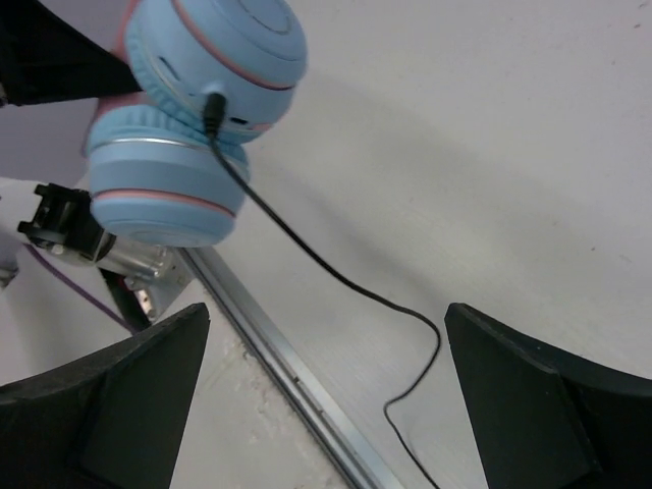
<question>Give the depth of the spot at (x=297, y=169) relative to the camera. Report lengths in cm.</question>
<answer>53.4</answer>
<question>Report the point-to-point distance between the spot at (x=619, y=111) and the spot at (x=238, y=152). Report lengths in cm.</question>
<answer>38.1</answer>
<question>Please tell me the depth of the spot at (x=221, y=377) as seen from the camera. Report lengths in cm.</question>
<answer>45.9</answer>
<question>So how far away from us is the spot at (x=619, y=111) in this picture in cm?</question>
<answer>38.0</answer>
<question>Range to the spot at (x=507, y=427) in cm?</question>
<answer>9.9</answer>
